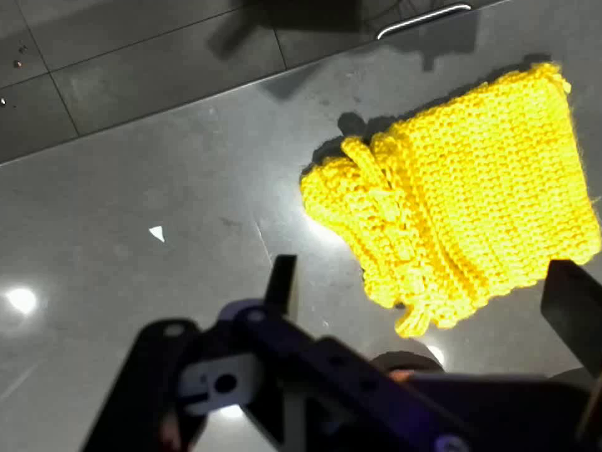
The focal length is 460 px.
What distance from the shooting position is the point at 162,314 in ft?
1.41

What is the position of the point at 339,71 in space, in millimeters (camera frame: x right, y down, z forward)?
(31, -121, 360)

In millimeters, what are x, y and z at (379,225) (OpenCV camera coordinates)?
(59, 0, 343)

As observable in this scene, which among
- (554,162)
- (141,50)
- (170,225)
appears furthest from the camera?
(141,50)

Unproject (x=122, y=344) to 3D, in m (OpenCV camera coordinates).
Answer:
(-0.164, 0.110, 0.442)

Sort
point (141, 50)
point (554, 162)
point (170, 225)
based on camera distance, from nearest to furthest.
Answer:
point (554, 162) < point (170, 225) < point (141, 50)

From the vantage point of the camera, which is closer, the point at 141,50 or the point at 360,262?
the point at 360,262

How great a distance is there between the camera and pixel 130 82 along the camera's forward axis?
1.18 m

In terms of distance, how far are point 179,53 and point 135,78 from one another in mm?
127

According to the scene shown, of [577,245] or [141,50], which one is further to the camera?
[141,50]

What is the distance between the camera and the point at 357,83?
14.25 inches

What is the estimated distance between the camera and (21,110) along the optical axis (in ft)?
4.00

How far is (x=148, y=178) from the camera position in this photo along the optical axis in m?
0.39

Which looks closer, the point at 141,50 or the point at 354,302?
the point at 354,302

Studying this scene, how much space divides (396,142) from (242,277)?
0.18 m

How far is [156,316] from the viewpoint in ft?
1.42

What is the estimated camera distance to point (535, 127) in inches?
13.51

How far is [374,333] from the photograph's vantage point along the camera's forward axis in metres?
0.42

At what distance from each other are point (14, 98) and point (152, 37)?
0.38 m

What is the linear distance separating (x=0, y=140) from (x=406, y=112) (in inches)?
48.25

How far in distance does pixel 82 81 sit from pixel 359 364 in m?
1.29

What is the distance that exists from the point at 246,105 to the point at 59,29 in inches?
40.30

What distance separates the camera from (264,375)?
0.370 ft
